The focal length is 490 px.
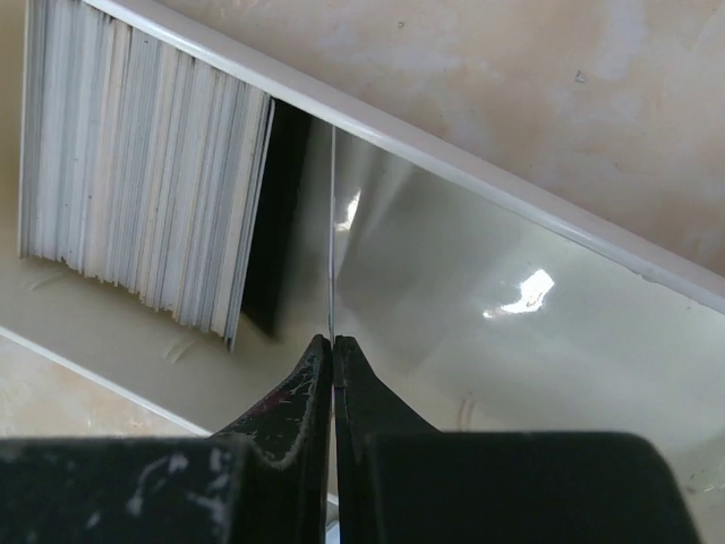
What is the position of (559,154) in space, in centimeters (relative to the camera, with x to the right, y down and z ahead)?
(7.0, -4.2, 17.6)

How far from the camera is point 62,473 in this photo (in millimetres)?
31

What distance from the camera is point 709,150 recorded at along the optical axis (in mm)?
168

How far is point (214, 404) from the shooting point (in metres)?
0.149

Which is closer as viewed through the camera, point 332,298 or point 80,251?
point 80,251

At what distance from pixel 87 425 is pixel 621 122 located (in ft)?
0.935

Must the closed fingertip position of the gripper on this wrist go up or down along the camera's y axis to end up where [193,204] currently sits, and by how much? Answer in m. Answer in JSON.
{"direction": "up", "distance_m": 0.043}

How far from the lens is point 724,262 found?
0.179 metres

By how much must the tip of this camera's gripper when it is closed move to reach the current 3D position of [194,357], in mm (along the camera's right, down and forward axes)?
(-48, 7, 12)

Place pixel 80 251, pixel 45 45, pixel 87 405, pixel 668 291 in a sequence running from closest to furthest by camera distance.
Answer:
pixel 45 45 < pixel 80 251 < pixel 668 291 < pixel 87 405

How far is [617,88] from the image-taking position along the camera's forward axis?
0.547 ft

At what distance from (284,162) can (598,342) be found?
0.141 meters

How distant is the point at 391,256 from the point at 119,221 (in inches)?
3.92

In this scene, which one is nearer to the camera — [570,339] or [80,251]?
[80,251]

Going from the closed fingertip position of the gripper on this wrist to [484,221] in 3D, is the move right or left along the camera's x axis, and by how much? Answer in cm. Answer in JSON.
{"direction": "right", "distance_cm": 5.4}

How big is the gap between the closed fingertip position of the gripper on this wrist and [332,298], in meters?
0.058

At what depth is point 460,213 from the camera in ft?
0.612

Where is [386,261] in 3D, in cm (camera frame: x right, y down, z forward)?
(1.0, -0.4, 19.7)

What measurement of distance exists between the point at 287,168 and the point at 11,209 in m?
0.104

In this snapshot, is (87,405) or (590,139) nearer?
(590,139)

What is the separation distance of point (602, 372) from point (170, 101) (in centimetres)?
18.6

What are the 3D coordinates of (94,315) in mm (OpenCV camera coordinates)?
(-88, 14, 157)

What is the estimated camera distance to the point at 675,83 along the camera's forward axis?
16.4 cm

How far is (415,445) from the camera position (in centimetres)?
3.3

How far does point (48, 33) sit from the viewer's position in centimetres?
13.5

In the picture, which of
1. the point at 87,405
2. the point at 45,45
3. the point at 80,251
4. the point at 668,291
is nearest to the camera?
the point at 45,45

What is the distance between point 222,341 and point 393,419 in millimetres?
104
